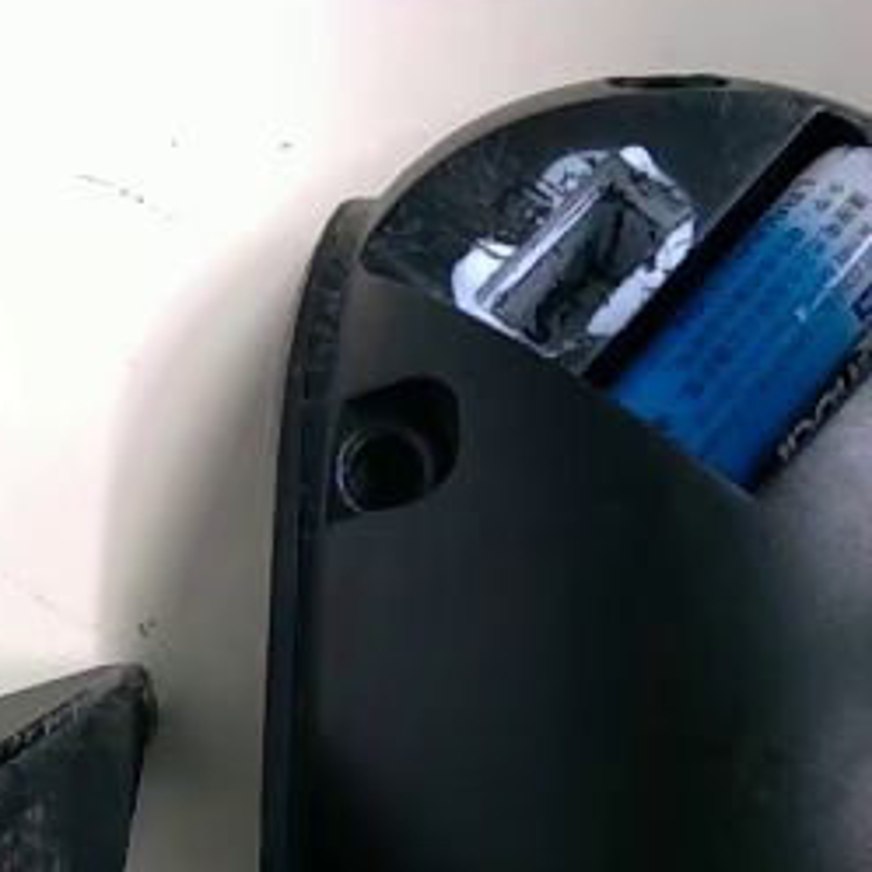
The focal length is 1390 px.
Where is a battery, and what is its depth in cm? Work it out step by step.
Position in the image: (842, 260)
Endpoints: (728, 250), (864, 371)
Size in pixels = sqrt((864 - 728)^2 + (371 - 250)^2) = 182 px
Physical size: about 1.2 cm
Distance from the camera = focal length * physical size / size in pixels = 1390 * 1.2 / 182 = 9.2 cm
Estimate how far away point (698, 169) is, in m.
0.094
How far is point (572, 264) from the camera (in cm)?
9.3
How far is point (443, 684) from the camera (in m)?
0.085
